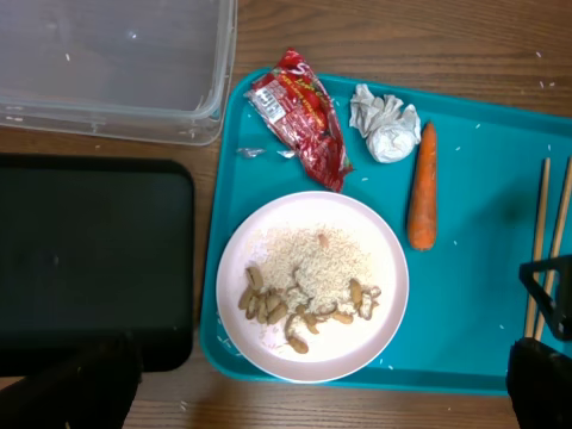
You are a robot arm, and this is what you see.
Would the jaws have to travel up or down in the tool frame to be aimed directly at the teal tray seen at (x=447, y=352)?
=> Down
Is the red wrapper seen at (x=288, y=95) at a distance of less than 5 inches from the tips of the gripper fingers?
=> Nope
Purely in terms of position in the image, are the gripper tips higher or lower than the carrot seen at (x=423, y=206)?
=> Lower
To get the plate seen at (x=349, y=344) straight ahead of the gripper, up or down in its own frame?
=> Down
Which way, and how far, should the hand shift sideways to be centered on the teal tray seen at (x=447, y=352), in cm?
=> 13.2 centimeters to the right
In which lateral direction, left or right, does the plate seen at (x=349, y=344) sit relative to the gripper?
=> Right
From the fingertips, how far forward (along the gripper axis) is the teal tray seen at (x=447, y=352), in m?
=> ~0.238 meters
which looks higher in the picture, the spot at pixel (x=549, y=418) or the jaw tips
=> The jaw tips
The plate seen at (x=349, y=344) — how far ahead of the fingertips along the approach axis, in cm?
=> ~22.3 centimeters
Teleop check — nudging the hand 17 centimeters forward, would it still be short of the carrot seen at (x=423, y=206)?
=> Yep
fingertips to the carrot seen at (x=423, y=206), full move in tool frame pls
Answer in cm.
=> 9.7 centimeters to the right, 8.8 centimeters down and 27.7 centimeters forward
